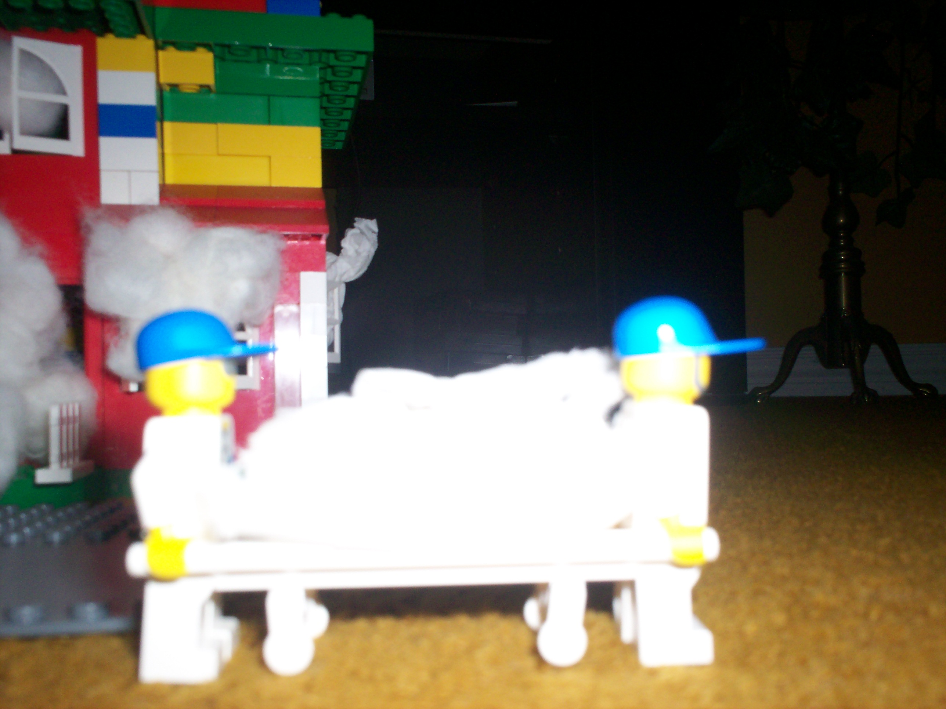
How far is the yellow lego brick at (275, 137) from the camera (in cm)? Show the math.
Edge pixels: (217, 139), (320, 140)
Actual size: about 3.3 cm
Size in pixels = sqrt((320 - 217)^2 + (140 - 139)^2) = 103 px
Focal length: about 980 px
Depth = focal length * actual size / size in pixels = 980 * 3.3 / 103 = 31.4 cm
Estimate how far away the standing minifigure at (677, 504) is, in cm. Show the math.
Edge pixels: (689, 301), (689, 664)
Actual size: about 4.3 cm
Size in pixels = 664 - 301 = 363 px
Depth = focal length * actual size / size in pixels = 980 * 4.3 / 363 = 11.6 cm
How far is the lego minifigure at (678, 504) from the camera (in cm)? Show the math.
Edge pixels: (687, 300), (687, 664)
Actual size: about 4.3 cm
Size in pixels = 664 - 300 = 364 px
Depth = focal length * actual size / size in pixels = 980 * 4.3 / 364 = 11.6 cm
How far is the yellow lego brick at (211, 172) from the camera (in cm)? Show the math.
Edge pixels: (164, 168), (270, 171)
Actual size: about 3.4 cm
Size in pixels = sqrt((270 - 164)^2 + (171 - 168)^2) = 106 px
Depth = focal length * actual size / size in pixels = 980 * 3.4 / 106 = 31.4 cm
